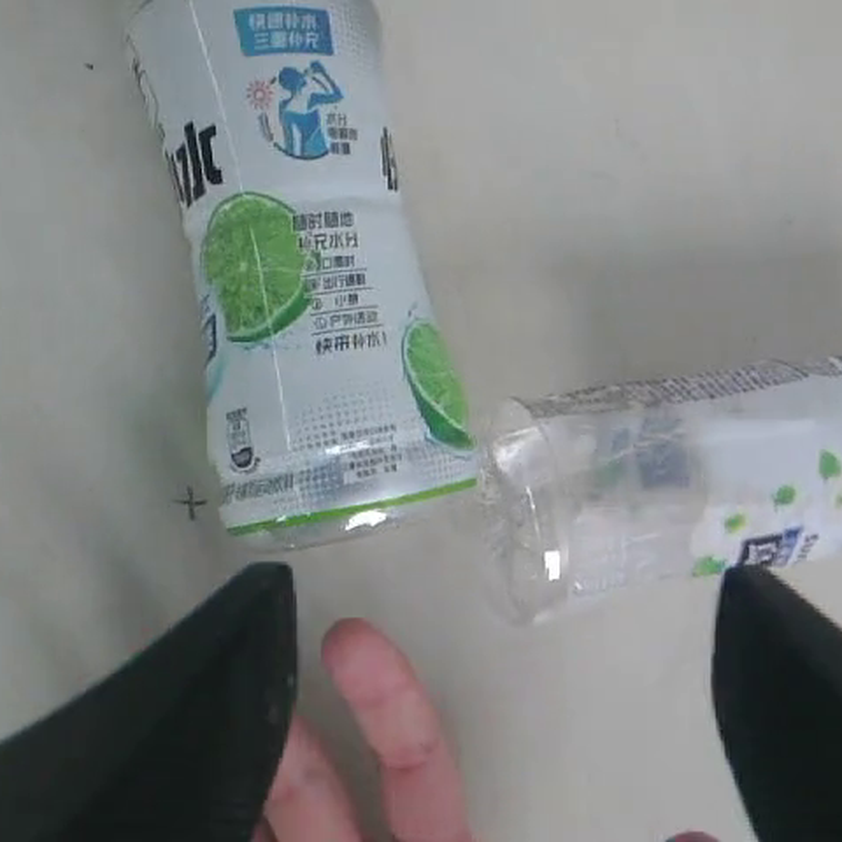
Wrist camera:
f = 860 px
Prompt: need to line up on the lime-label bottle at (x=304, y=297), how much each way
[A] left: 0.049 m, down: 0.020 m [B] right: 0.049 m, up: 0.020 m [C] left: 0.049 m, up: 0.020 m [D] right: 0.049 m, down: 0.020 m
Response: C

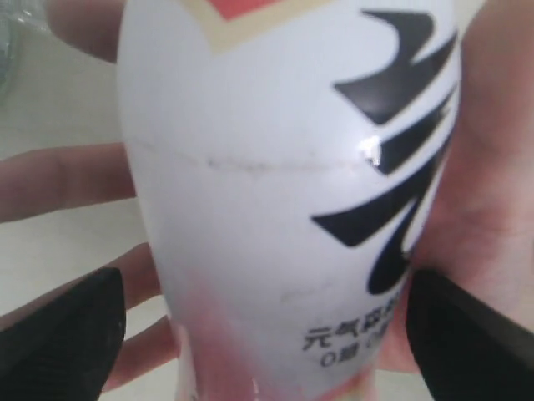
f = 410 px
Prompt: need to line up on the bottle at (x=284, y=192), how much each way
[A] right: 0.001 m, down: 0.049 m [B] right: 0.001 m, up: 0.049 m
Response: B

